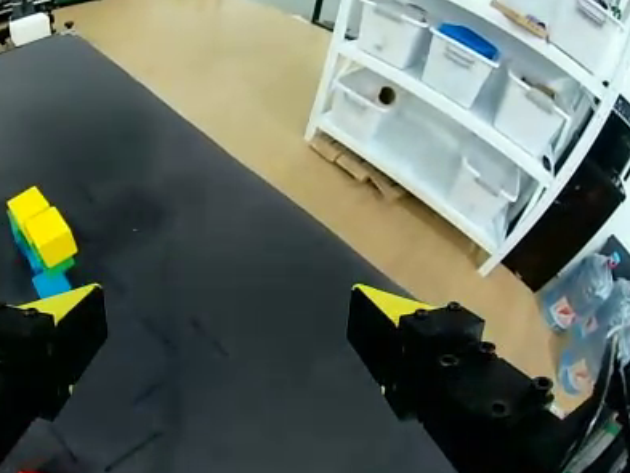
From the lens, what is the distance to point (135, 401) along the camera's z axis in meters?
0.223

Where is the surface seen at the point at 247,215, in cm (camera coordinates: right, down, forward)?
(-7.4, -2.3, 37.1)

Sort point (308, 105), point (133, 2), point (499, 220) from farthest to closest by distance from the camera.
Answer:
1. point (133, 2)
2. point (308, 105)
3. point (499, 220)

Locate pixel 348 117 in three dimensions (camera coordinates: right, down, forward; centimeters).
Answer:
(16.7, -53.4, 149.0)

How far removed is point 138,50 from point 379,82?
5.435 feet

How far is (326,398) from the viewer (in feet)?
0.903

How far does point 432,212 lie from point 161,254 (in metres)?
1.480

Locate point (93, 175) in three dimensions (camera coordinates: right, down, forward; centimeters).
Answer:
(-26.1, -6.5, 33.7)

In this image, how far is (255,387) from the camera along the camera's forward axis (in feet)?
0.869

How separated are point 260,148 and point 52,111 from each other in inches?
48.07

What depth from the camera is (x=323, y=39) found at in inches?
104.91

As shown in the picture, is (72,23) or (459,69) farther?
(72,23)

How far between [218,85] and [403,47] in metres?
1.146

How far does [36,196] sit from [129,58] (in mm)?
2150

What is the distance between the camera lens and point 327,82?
1436 mm

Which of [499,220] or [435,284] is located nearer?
[435,284]

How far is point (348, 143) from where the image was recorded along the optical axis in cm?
152.8

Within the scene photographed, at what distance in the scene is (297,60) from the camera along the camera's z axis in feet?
7.405

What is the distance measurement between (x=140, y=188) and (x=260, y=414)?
0.904 feet

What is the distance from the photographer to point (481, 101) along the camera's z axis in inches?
47.92

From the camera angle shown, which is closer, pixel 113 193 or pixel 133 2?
pixel 113 193

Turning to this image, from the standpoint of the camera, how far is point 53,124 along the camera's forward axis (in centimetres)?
36.0

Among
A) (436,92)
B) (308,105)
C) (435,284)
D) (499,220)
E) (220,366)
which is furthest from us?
(308,105)
